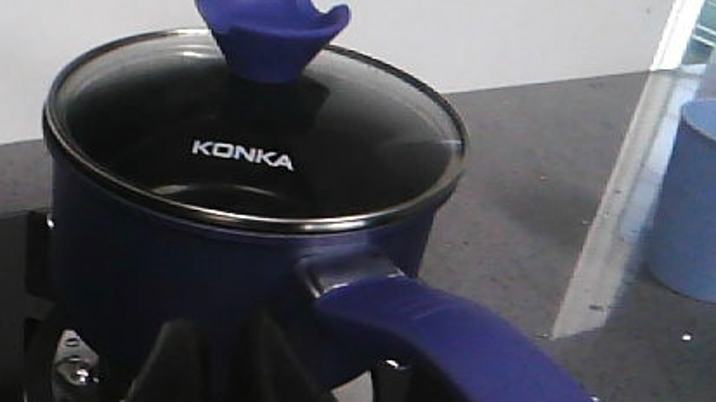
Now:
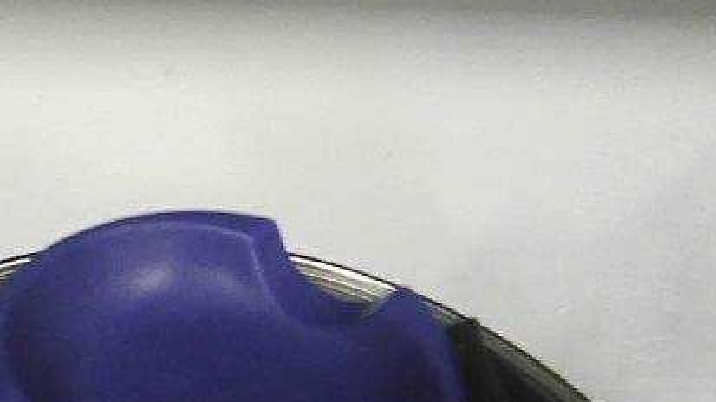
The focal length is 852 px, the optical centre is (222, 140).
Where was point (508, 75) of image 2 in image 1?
out of view
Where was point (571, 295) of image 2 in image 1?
out of view
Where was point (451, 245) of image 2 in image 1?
out of view
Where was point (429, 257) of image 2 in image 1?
out of view
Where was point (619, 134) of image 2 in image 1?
out of view
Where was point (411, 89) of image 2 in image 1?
out of view
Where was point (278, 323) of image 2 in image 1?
moved
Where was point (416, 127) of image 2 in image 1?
out of view
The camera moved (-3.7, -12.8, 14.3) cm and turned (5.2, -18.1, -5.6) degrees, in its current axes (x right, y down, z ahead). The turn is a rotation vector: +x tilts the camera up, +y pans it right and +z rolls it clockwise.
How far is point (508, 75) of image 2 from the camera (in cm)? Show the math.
Same point in image 1: out of view, so can't triangulate
Estimated depth ≈ 38.3 cm
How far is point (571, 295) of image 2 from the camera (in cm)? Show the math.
Same point in image 1: out of view, so can't triangulate
Estimated depth ≈ 43.2 cm
